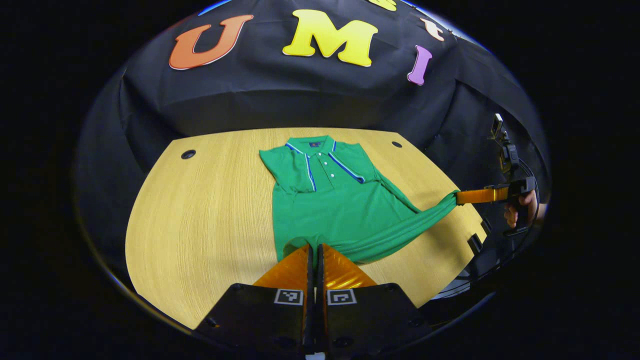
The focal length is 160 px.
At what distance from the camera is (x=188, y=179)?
311 mm

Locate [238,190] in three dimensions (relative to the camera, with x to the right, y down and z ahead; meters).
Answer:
(-0.175, 0.020, 0.319)

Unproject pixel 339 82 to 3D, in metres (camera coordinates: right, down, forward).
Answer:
(0.079, -0.428, 0.488)

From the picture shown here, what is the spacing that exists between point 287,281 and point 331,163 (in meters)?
0.385

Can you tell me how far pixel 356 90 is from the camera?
1.731 ft

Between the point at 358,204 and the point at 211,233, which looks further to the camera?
the point at 358,204

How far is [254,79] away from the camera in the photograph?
407 millimetres

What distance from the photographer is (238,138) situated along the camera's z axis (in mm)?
498

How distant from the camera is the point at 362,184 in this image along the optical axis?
38.9cm

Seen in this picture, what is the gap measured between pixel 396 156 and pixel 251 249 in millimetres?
576

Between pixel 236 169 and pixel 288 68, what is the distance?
0.420 m

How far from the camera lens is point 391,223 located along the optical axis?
0.305 m

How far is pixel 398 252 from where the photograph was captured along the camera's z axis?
0.252 meters

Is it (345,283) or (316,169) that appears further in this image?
(316,169)

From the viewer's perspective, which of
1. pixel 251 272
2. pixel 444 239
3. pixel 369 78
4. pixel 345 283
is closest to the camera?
pixel 345 283

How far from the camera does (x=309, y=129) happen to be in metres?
0.618

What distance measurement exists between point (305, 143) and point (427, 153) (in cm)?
88.2

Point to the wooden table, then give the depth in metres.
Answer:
[200,220], 0.241 metres
